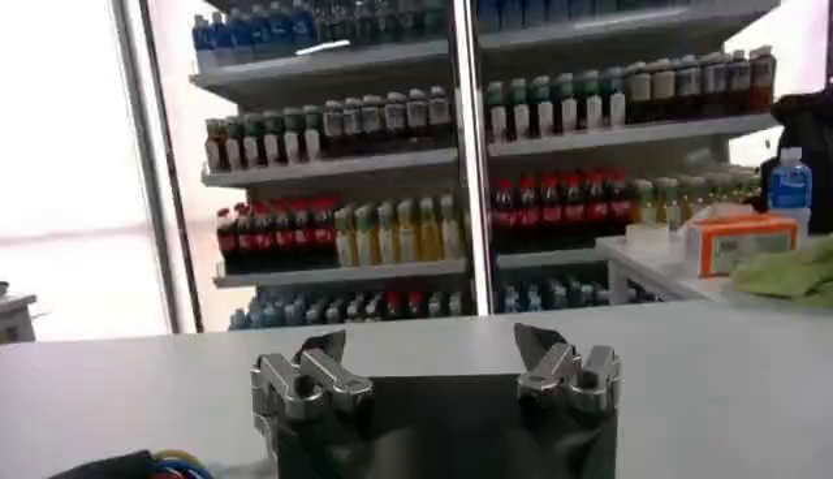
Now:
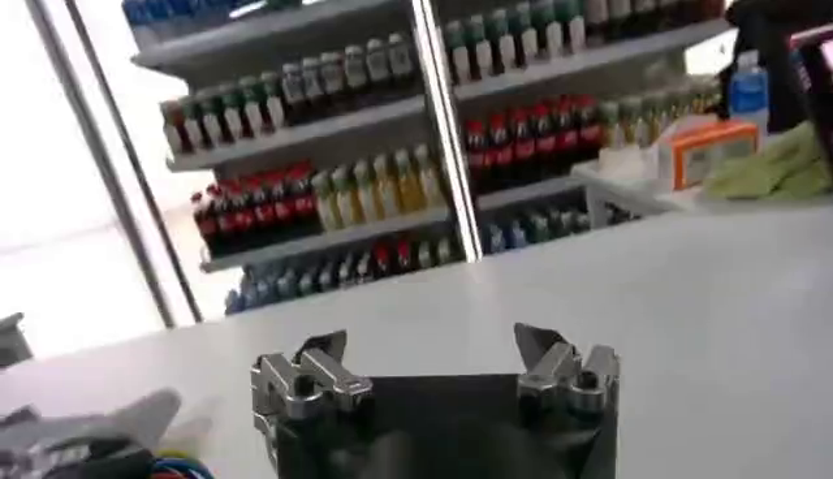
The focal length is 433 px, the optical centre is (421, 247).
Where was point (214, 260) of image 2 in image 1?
[227, 277]
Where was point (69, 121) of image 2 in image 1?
[125, 127]
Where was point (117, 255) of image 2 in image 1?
[140, 258]
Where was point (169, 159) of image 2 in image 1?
[206, 173]
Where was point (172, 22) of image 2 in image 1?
[233, 50]
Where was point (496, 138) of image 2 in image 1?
[524, 199]
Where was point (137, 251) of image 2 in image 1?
[159, 257]
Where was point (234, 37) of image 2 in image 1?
[287, 70]
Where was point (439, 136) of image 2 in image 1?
[466, 188]
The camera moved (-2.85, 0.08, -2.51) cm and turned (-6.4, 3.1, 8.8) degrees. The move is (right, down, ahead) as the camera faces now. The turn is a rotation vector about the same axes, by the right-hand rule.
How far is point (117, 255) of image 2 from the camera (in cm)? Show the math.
In image 1: (140, 258)
Lens distortion: small
Corrected for the turn = (140, 258) rotated by (6.4, -3.1, -8.8) degrees = (108, 256)
Disparity in x = 108 − 117 = -9 px, too small to triangulate
Estimated depth ≈ 220.2 cm
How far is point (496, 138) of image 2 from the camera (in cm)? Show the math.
In image 1: (524, 199)
Lens distortion: small
Corrected for the turn = (524, 199) rotated by (6.4, -3.1, -8.8) degrees = (489, 137)
Disparity in x = 489 − 496 = -7 px, too small to triangulate
Estimated depth ≈ 139.8 cm
